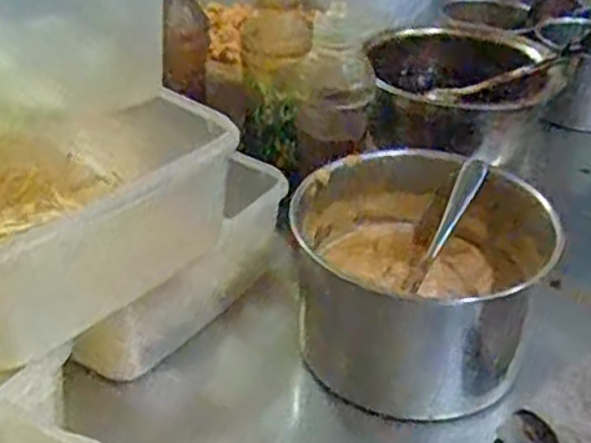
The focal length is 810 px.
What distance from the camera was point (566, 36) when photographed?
37.21 inches

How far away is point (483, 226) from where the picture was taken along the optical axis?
65.3 centimetres

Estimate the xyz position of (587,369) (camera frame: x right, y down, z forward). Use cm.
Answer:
(21.8, 11.0, 59.3)

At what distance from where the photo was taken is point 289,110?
0.734 metres

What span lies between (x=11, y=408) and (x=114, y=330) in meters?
0.141

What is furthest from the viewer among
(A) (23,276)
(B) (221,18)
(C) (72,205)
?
(B) (221,18)

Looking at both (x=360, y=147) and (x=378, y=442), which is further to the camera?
(x=360, y=147)

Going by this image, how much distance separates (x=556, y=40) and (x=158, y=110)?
55.2 centimetres

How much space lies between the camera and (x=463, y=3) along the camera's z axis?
1.091 meters

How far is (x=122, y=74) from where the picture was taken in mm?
587

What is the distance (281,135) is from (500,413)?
325mm

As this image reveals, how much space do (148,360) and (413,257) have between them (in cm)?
22.9

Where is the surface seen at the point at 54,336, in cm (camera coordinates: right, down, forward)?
(-15.1, 7.2, 51.9)

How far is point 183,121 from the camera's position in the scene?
1.928 feet

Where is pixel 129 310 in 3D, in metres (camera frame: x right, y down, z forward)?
(-0.118, 0.063, 0.587)

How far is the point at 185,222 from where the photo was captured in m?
0.576

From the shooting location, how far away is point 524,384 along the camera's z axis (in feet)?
1.921

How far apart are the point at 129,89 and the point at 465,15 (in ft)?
2.197

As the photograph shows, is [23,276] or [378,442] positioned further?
[378,442]

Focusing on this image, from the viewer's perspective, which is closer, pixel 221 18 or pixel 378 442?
pixel 378 442

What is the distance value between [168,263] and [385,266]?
18.3 centimetres

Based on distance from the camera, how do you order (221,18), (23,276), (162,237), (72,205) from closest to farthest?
(23,276) → (162,237) → (72,205) → (221,18)

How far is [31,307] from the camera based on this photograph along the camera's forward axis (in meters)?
0.505
